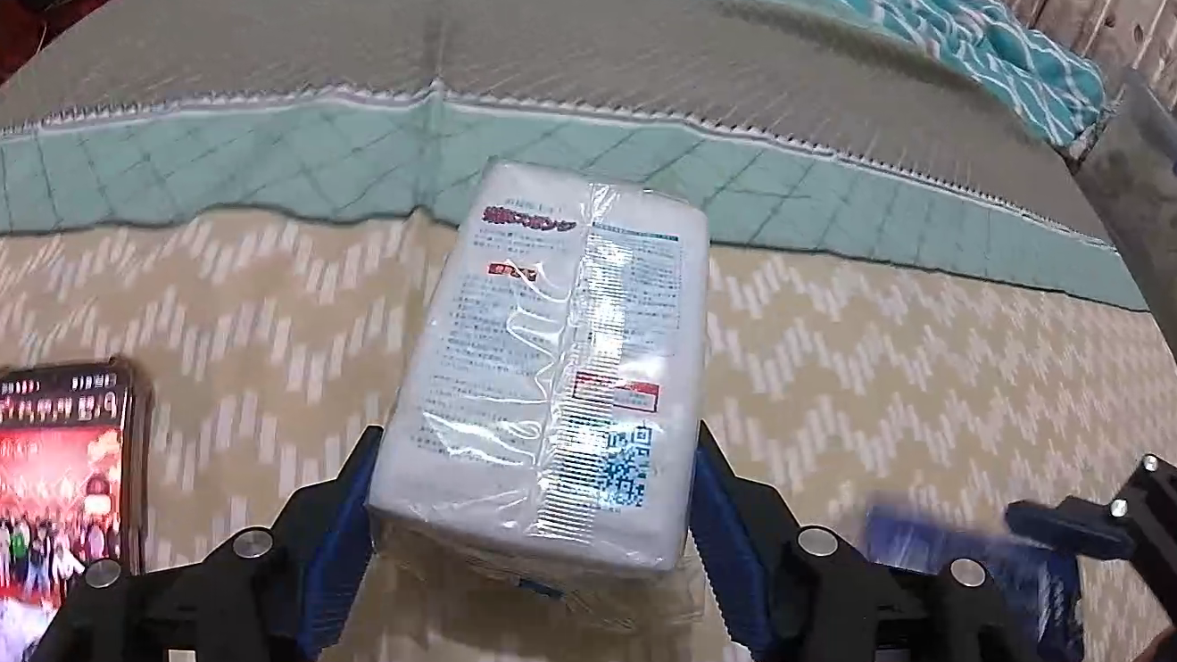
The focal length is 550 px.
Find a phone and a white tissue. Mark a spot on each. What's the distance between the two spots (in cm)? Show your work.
Phone: at (93, 471), depth ≈ 11.8 cm
White tissue: at (539, 443), depth ≈ 10.2 cm
Offset across the image ≈ 13.5 cm
Depth offset = 11.8 − 10.2 = 1.6 cm
Total distance = √(offset across the image² + depth offset²) = √(13.5² + 1.6²) = 13.6 cm
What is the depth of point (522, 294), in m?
0.120
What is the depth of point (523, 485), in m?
0.097
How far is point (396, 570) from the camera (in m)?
0.136
